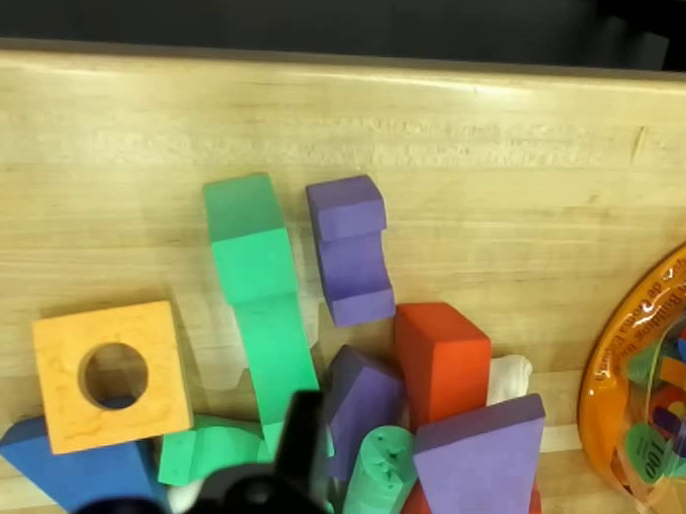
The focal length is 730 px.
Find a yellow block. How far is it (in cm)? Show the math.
Location: (87, 426)
Edge pixels: (41, 388), (179, 363)
Apparent size = sqrt((179 - 41)**2 + (388 - 363)**2) = 140 px
Real size ~ 7.4 cm
Depth = focal length * real size / apparent size = 730 * 7.4 / 140 = 38.6 cm
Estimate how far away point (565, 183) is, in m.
0.463
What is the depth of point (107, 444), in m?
0.404
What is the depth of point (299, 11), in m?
1.321
